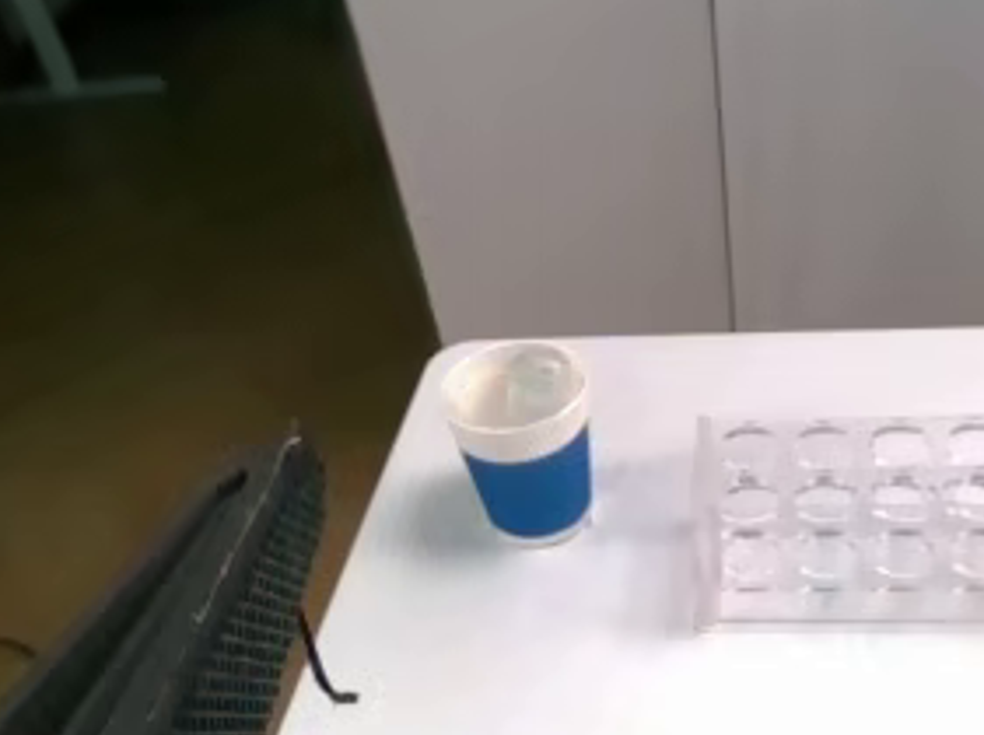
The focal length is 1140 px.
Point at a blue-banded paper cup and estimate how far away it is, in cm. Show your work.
Pixel: (513, 390)
Opposite edges: (512, 345), (522, 544)
Size in pixels = √((522 - 512)² + (544 - 345)²) = 199 px
True size ≈ 10.7 cm
Depth = focal length · true size / size in pixels = 1140 · 10.7 / 199 = 61.3 cm
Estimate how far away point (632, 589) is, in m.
0.595
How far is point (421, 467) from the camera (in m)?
0.686
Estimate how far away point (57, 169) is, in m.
2.927
